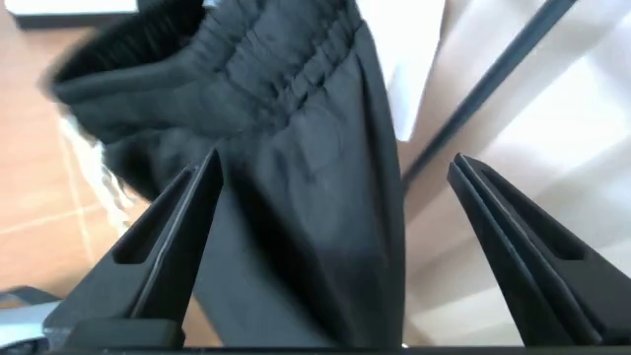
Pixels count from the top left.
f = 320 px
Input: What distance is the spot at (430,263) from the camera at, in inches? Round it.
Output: 34 in
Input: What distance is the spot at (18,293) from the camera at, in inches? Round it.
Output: 28 in
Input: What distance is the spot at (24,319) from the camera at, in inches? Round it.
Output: 27 in
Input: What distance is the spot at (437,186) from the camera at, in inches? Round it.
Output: 30 in
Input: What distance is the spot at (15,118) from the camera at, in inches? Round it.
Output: 50 in
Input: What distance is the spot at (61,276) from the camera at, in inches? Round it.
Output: 39 in
